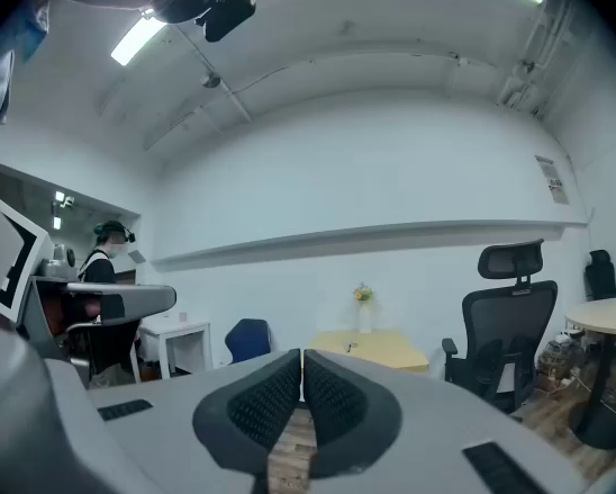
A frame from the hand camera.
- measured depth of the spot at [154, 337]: 1.0 m
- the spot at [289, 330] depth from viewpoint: 1.3 m
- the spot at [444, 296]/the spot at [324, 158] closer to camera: the spot at [444, 296]
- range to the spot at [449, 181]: 1.1 m
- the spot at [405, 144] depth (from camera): 1.3 m
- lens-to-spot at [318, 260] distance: 1.4 m
